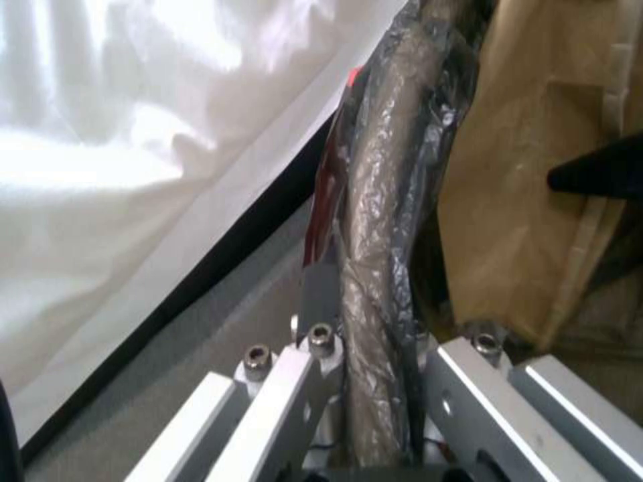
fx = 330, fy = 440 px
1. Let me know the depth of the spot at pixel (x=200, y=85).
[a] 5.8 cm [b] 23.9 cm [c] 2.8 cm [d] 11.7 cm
[b] 23.9 cm
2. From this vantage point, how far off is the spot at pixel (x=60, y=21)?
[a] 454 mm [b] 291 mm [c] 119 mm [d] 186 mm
[d] 186 mm
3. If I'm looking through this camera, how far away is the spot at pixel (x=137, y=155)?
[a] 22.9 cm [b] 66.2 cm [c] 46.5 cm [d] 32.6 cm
[a] 22.9 cm
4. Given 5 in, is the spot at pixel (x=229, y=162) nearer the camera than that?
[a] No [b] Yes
[a] No
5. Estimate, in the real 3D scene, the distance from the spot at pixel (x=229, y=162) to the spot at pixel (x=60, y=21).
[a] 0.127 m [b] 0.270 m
[a] 0.127 m
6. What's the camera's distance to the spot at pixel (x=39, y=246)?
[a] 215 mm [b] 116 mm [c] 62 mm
[a] 215 mm
